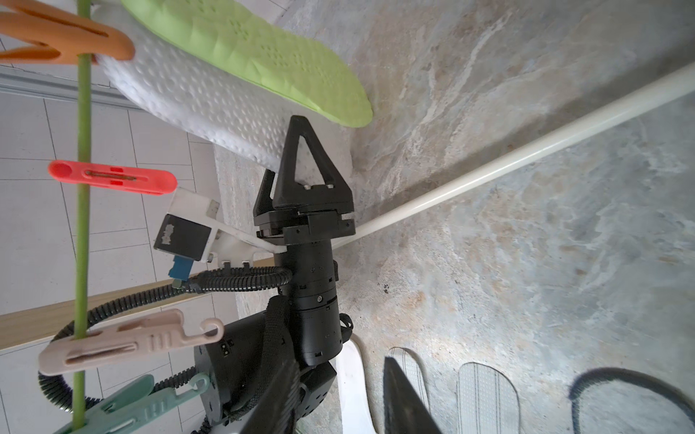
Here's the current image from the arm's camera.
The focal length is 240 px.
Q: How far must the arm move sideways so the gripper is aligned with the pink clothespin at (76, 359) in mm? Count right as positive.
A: -127
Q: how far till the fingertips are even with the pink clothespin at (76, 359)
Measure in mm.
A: 15
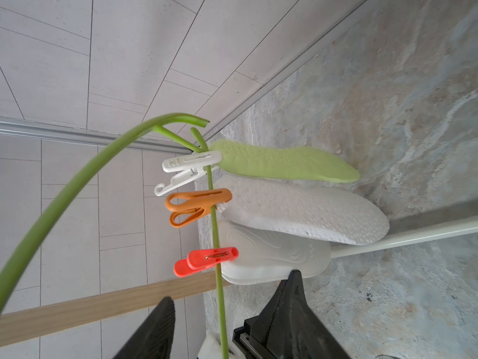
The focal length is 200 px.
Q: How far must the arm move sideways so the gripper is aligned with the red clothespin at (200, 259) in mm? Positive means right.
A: -22
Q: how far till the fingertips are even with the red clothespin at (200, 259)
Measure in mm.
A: 52
